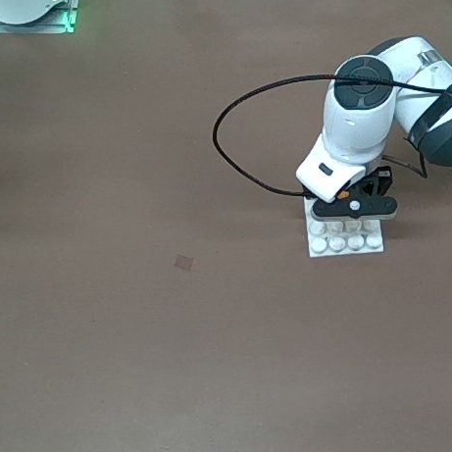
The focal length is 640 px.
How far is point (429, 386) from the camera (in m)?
1.038
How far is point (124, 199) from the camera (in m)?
1.150
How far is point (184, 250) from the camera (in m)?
1.120
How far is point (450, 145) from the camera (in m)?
0.770
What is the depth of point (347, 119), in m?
0.755
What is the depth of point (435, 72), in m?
0.779
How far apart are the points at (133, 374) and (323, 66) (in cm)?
66.8
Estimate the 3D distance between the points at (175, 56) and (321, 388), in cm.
69.1
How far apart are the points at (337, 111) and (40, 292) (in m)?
0.630
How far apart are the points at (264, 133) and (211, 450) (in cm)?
56.9
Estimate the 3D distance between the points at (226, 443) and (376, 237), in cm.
42.5
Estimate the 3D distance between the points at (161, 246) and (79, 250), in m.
0.142
